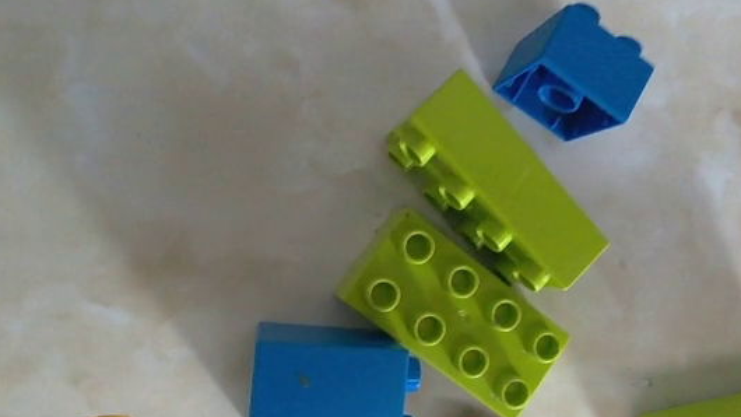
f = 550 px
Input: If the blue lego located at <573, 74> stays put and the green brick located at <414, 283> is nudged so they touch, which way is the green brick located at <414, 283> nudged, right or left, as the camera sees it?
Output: right
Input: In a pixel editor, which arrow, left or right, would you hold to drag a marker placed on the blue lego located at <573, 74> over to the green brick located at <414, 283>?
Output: left
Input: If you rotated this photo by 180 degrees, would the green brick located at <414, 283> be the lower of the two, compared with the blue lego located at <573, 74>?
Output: no
